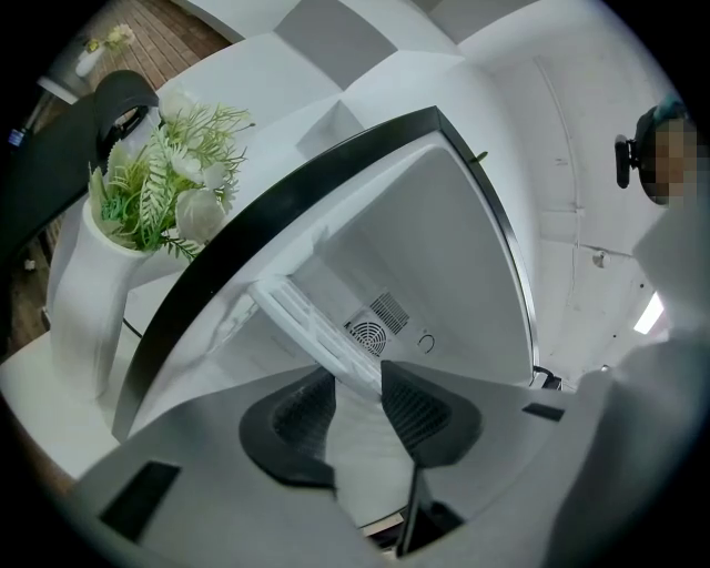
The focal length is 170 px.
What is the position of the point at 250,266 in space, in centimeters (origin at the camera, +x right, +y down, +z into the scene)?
(-4.8, -0.7, 6.9)

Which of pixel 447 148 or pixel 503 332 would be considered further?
pixel 503 332

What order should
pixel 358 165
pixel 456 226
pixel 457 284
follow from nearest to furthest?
pixel 358 165 → pixel 456 226 → pixel 457 284

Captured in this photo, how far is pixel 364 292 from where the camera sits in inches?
11.96

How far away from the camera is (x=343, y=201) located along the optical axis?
80 millimetres

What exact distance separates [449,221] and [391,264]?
0.16 metres

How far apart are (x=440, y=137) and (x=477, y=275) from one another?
5.29 inches

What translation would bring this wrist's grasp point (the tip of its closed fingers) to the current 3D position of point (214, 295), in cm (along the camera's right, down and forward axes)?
(-7.4, -4.7, -4.5)

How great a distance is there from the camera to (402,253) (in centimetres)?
24.3

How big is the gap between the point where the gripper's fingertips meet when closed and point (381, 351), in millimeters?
229

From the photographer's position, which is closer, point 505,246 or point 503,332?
point 505,246

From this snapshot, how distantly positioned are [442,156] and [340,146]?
7.8 cm

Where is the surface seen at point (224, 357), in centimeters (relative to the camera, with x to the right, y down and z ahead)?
(-23.8, 13.9, 24.3)

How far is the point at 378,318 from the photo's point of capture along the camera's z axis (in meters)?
0.31

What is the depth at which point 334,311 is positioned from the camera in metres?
0.29

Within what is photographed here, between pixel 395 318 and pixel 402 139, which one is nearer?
pixel 402 139

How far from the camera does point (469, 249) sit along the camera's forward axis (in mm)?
139

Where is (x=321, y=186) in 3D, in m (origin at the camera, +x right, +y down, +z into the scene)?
(-0.017, -0.046, 0.074)

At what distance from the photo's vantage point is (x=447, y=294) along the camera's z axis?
226mm

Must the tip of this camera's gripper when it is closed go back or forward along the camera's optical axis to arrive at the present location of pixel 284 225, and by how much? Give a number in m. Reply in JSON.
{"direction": "back", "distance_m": 0.039}

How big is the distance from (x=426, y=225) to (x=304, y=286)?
0.21m

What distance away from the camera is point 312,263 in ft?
0.91

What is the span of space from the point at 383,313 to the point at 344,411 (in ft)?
0.76

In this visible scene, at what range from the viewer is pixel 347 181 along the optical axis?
0.253ft

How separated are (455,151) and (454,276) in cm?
13.7

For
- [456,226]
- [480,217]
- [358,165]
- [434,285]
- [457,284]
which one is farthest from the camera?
[434,285]

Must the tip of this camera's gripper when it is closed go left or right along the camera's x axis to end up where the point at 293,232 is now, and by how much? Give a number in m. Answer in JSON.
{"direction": "left", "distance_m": 0.037}
